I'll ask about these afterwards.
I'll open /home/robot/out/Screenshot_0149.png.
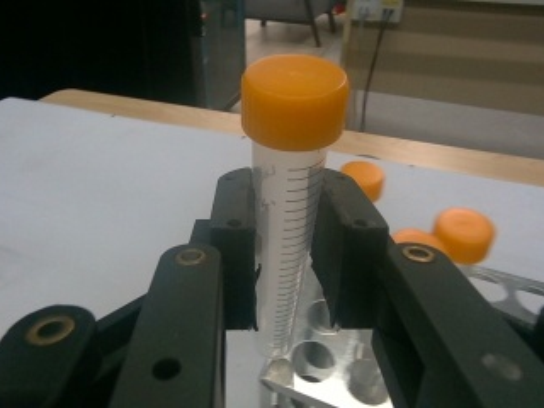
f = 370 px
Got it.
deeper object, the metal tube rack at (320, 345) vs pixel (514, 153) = pixel (514, 153)
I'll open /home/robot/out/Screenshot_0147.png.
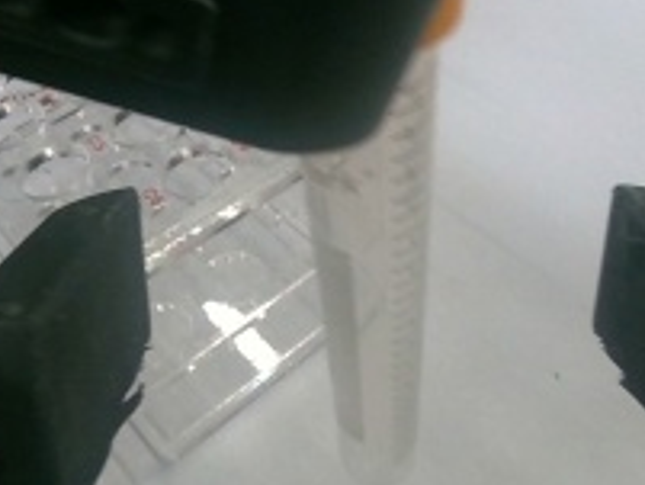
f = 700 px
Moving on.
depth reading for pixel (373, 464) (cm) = 17.1
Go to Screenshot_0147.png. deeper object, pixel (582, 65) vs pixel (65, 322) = pixel (582, 65)
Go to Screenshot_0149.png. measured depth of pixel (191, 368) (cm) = 4.7
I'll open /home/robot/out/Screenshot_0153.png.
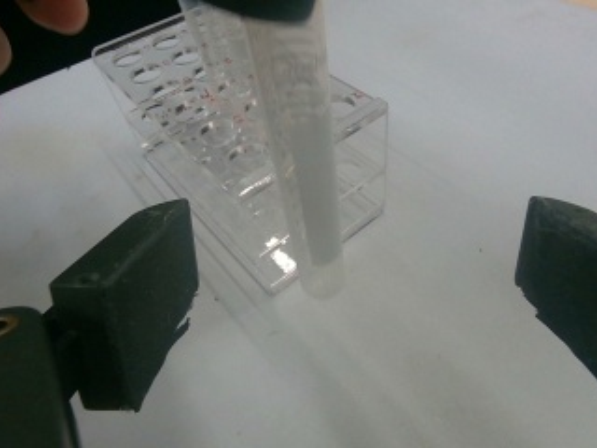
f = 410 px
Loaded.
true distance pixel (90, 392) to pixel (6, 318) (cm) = 1.8
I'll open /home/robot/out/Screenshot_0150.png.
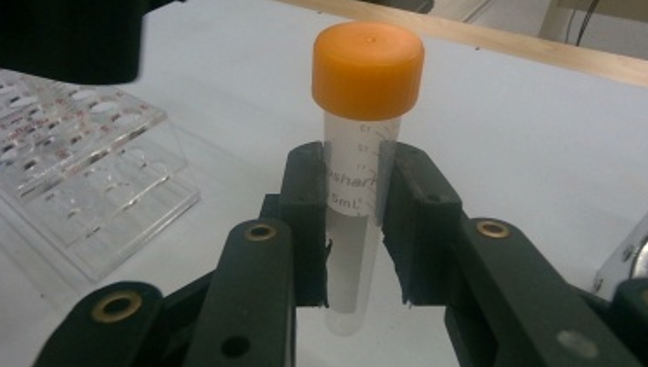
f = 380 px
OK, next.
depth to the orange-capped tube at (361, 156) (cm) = 7.4
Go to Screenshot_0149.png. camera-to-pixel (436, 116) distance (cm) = 213.8
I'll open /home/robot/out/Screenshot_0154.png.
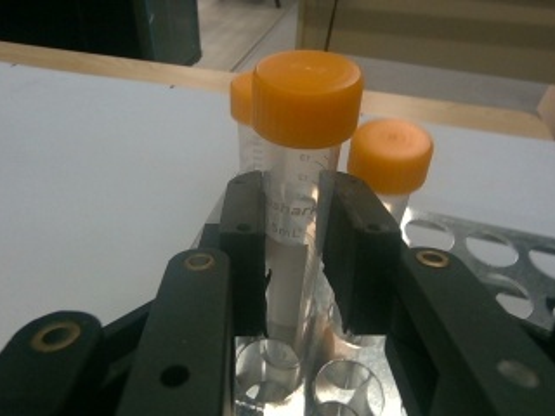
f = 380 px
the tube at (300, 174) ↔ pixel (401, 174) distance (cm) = 3.5
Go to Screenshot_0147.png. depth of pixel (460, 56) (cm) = 29.3
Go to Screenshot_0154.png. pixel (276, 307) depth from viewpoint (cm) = 9.7
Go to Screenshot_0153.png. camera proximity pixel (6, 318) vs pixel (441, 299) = pixel (6, 318)
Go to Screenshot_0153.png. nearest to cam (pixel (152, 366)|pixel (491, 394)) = pixel (152, 366)
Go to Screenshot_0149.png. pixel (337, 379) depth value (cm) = 14.9
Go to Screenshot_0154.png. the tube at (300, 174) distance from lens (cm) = 7.1
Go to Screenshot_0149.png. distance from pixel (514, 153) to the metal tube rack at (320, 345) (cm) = 202.5
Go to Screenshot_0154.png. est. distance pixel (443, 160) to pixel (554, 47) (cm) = 130.3
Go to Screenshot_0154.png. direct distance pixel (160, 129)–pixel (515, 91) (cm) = 232.1
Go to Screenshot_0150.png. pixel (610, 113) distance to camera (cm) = 29.9
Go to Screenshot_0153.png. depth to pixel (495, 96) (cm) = 27.9
